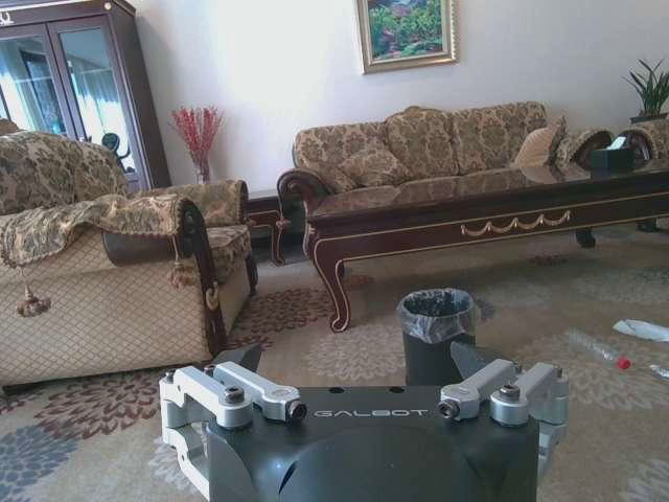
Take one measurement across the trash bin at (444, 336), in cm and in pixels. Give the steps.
True size ≈ 20.2 cm
Opposite edges: (403, 339), (474, 335)
Size in pixels = √((474 − 403)² + (339 − 335)²) = 71 px
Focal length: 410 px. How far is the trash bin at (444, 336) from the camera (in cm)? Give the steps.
Distance = focal length × true size ÷ size in pixels = 410 × 20.2 ÷ 71 = 116.6 cm
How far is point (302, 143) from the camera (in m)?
3.308
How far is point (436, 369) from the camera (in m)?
1.191
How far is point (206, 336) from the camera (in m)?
1.522
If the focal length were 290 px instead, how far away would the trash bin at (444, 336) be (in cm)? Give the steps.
Distance = focal length × true size ÷ size in pixels = 290 × 20.2 ÷ 71 = 82.5 cm
